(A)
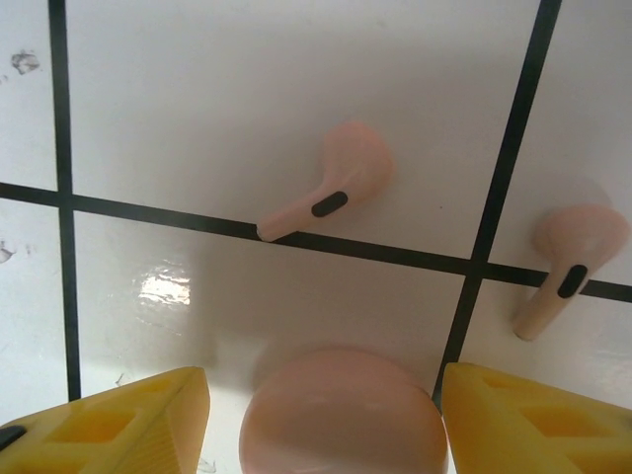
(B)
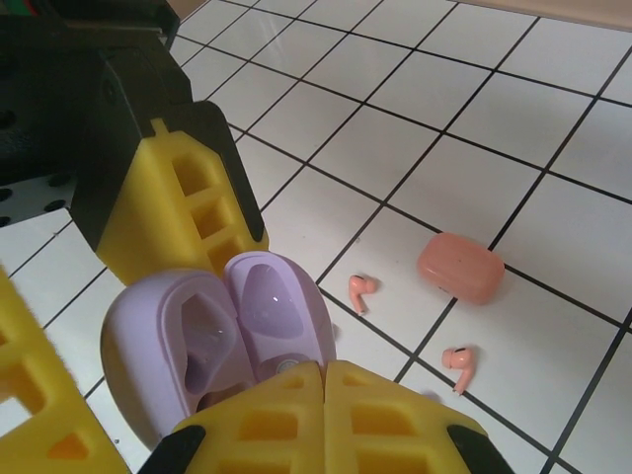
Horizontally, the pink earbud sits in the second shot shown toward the right.
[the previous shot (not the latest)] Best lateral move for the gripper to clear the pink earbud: left.
